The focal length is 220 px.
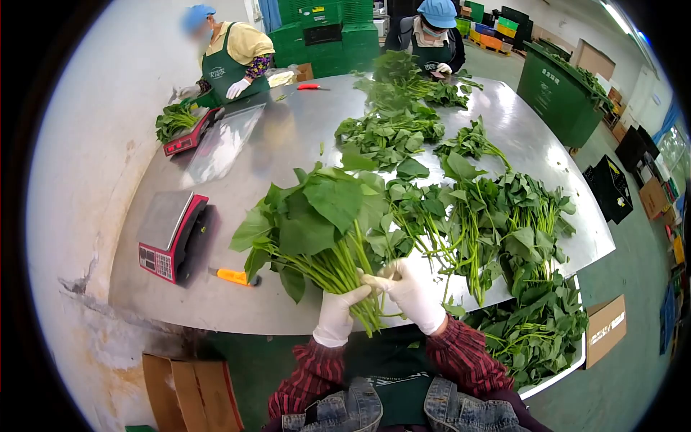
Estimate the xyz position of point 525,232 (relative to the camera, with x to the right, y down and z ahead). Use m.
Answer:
(0.404, 0.013, 0.450)

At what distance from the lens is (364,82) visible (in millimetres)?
962

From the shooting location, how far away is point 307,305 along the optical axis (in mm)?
517

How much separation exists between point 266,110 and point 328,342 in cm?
141.3

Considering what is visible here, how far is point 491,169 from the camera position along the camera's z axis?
0.72 meters

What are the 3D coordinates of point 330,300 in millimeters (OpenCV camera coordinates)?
(-59, 124, 357)

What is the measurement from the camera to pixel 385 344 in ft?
1.73

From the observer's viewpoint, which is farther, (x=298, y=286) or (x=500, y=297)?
(x=500, y=297)

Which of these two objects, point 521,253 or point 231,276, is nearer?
point 521,253

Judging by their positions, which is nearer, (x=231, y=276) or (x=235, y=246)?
(x=235, y=246)

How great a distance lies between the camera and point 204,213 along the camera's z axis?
640 millimetres

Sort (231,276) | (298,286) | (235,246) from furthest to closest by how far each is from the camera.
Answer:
(231,276) > (298,286) > (235,246)

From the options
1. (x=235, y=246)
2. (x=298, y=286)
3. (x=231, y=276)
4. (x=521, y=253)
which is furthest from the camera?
(x=231, y=276)

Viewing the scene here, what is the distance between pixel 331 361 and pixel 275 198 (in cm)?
30.0

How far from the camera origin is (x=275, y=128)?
1.39 metres

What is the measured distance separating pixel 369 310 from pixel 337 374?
0.13m

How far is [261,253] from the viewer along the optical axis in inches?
12.85

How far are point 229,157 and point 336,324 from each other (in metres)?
0.82

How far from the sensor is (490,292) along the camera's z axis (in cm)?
49.3

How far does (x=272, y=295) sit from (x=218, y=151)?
787 millimetres

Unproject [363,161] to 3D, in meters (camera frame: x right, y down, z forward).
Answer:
(-0.003, -0.097, 0.317)

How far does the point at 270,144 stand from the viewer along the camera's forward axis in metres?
1.44

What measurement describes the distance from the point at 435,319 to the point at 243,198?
2.114 feet
